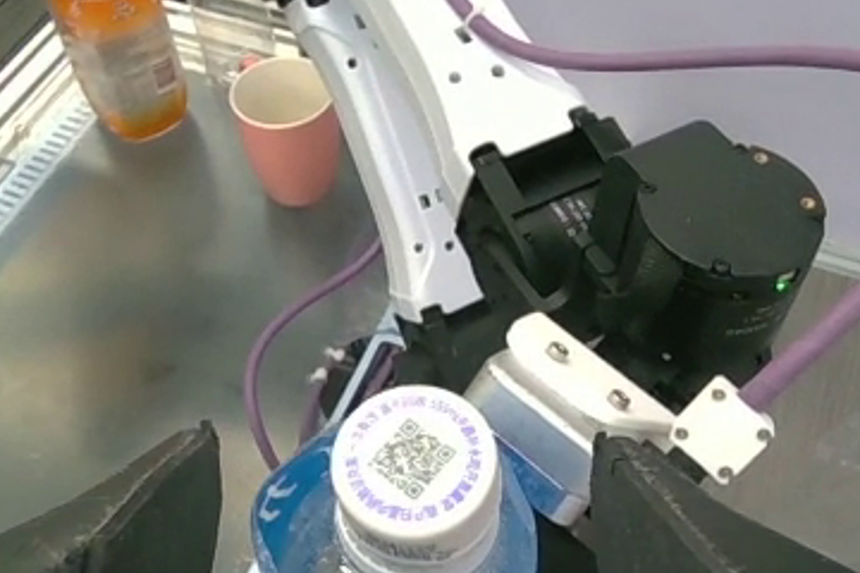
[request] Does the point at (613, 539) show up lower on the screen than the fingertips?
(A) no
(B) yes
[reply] B
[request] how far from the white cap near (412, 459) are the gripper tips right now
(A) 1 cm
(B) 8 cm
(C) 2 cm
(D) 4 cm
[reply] A
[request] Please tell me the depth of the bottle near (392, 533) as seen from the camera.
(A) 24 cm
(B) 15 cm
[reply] B
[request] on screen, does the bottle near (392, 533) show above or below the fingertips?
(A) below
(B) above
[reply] A
